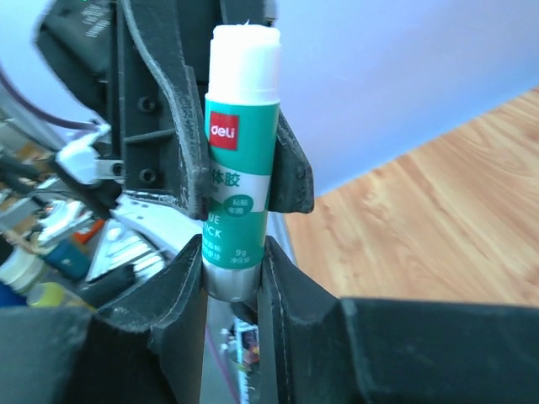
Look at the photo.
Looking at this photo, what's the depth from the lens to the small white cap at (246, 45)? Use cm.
approx. 8.4 cm
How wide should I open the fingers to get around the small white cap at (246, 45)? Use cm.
approx. 1.7 cm
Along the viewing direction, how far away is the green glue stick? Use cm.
approx. 8.7 cm
